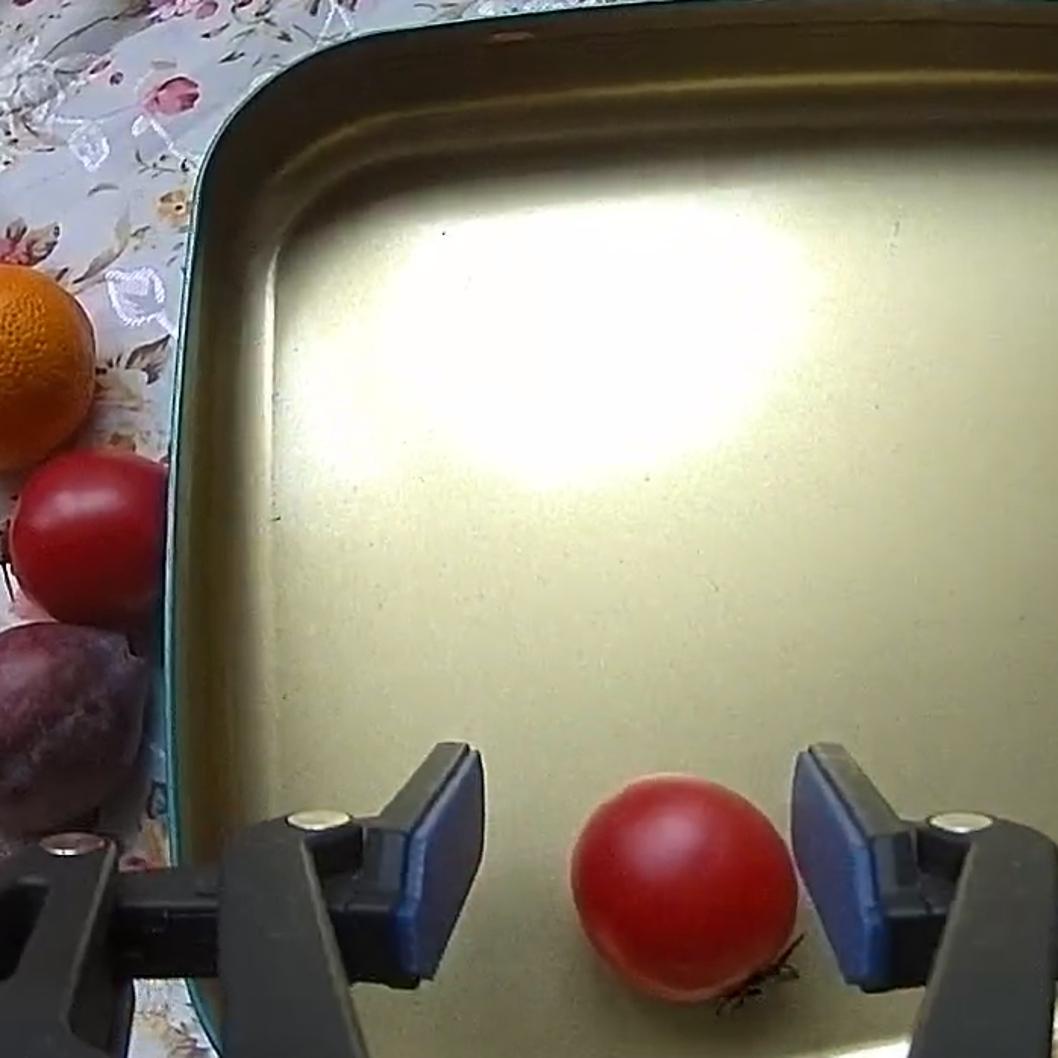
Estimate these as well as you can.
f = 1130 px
Operator: To slide the plum at (44,705) toward the centre of the photo, which side of it should you push on, left or right?
Robot: Left
Operator: Scanning the photo from the right edge inward, does the plum at (44,705) show up later than the red tomato at (685,882)?
Robot: Yes
Operator: A scanner reads this picture one horizontal line at a time, beginning with the top line. Which of the red tomato at (685,882) or the plum at (44,705) does it reach first?
Robot: The plum
